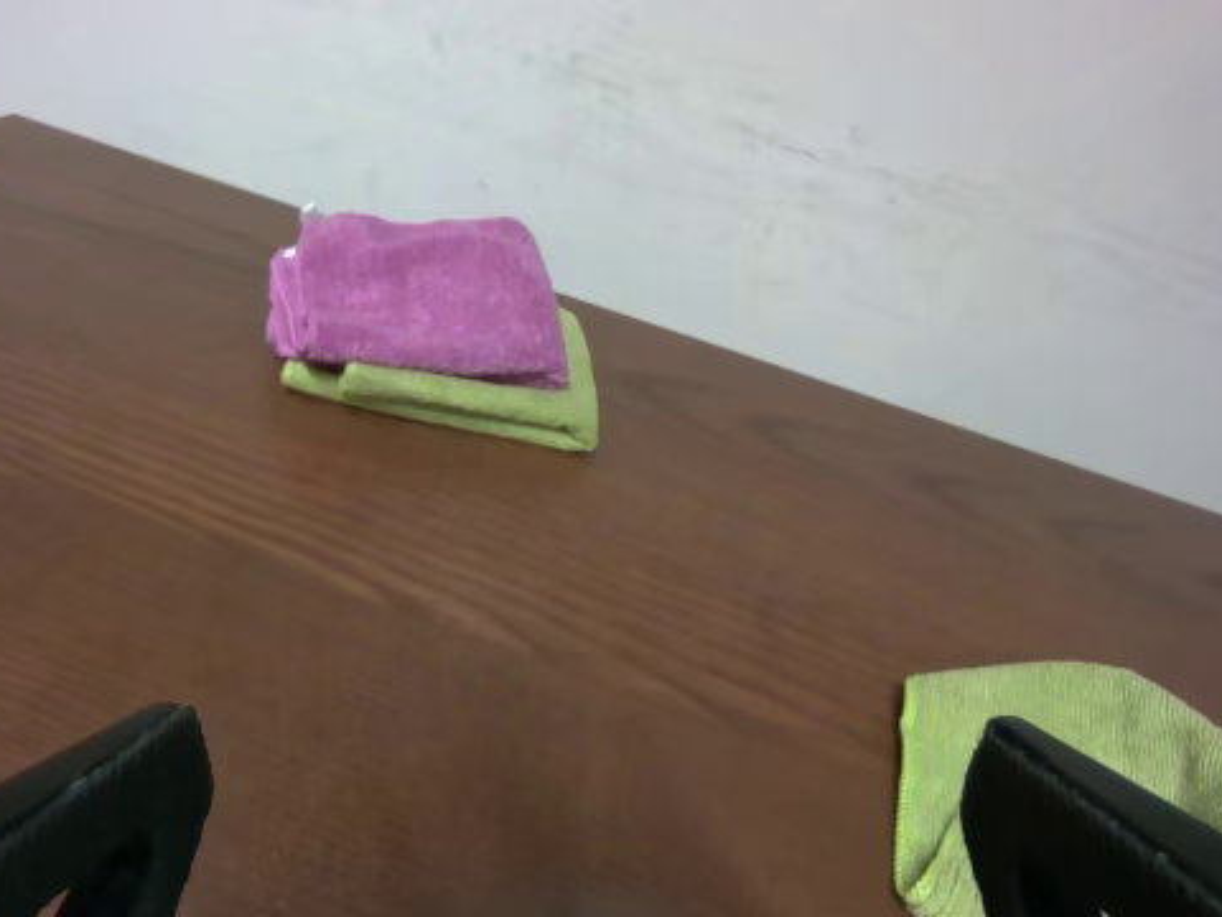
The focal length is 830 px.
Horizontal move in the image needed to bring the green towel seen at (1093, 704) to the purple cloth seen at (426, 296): left.
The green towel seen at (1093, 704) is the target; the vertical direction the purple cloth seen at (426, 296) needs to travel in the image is down.
